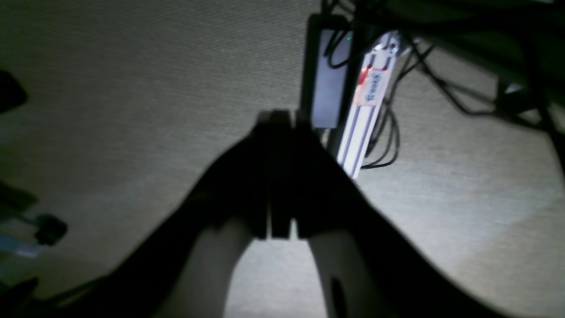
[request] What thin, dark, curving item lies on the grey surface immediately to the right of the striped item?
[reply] A black cable
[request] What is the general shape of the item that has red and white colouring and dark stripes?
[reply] It is long, narrow and roughly rectangular.
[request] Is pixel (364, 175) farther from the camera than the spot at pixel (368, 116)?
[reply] yes
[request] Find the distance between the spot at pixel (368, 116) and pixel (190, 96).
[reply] 14.8 inches
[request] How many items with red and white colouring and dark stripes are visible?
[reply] There is one such item visible.
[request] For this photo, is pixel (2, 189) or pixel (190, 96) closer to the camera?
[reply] pixel (190, 96)
